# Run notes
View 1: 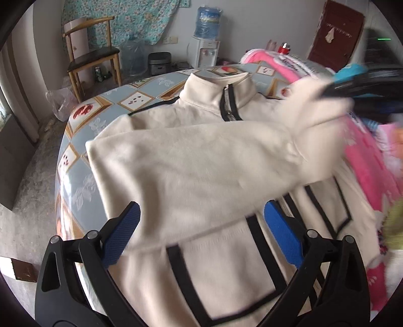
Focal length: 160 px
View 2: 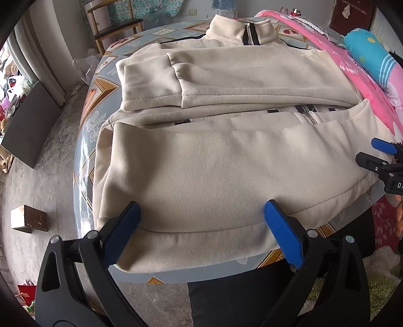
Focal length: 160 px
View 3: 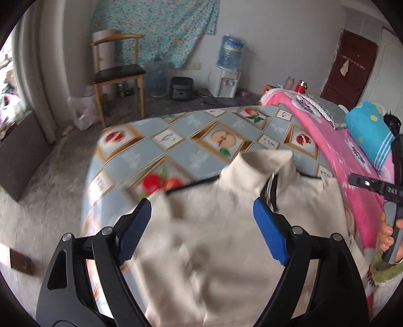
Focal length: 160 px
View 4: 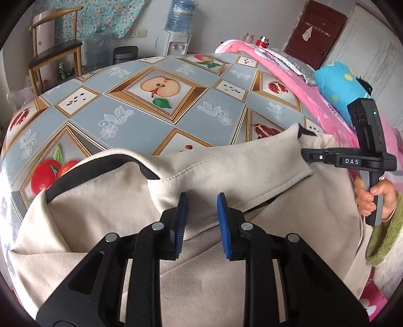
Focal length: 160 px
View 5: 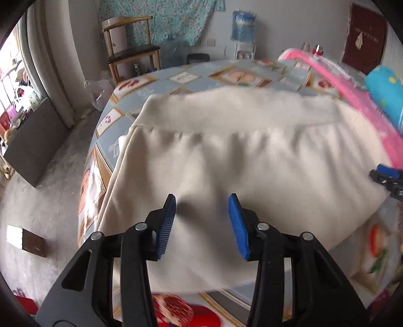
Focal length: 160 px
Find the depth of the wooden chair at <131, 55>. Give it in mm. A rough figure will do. 854
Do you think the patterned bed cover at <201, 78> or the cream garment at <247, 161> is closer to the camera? cream garment
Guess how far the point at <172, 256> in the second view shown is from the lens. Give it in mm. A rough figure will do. 96
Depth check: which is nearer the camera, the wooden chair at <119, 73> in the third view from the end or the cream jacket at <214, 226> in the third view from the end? cream jacket
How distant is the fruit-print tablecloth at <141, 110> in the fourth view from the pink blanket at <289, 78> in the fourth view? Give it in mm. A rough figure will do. 484
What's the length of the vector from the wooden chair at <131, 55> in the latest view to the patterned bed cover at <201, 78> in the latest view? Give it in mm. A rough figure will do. 922
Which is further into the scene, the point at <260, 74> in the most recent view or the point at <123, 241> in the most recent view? point at <260, 74> in the most recent view
